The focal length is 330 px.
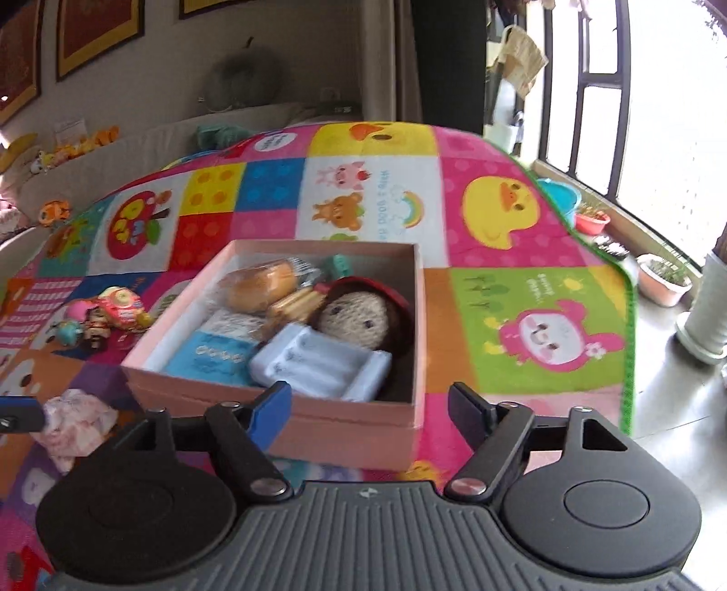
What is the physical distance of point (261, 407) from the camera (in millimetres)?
98

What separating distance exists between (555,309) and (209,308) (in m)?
0.356

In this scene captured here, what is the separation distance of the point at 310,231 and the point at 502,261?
0.256 meters

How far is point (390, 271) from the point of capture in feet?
1.094

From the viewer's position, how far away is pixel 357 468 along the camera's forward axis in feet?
0.662

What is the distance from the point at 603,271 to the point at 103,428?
22.75 inches

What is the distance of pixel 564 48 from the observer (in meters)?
2.086

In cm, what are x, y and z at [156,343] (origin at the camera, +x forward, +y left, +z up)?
(21.9, 16.0, -2.8)

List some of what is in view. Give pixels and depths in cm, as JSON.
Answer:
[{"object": "pale blue plastic case", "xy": [318, 363], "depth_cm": 21.1}, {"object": "wrapped bun", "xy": [264, 284], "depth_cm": 27.1}, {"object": "knitted doll", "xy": [359, 318], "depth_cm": 23.2}, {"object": "pink box", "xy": [346, 423], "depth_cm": 17.3}]

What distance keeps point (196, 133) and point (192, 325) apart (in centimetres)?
107.1

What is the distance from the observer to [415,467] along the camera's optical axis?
0.202m

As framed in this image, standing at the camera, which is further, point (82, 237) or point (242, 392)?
point (82, 237)

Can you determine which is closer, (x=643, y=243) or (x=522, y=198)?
(x=522, y=198)

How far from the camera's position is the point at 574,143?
94.27 inches

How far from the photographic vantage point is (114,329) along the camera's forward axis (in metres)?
0.319

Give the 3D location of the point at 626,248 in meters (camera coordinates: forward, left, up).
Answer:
(1.735, -1.701, 0.384)

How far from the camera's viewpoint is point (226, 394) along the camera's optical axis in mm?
177

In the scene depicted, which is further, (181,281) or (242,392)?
(181,281)
